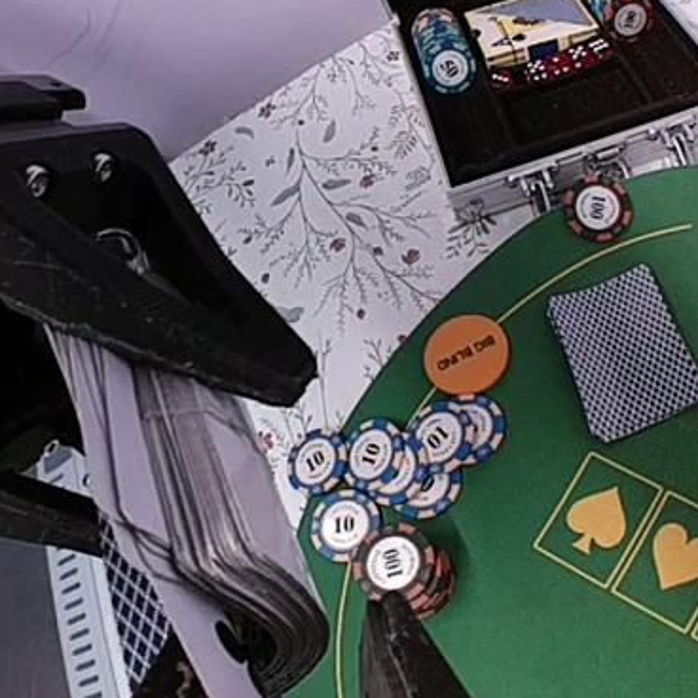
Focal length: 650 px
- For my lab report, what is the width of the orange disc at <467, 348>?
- about 47 millimetres
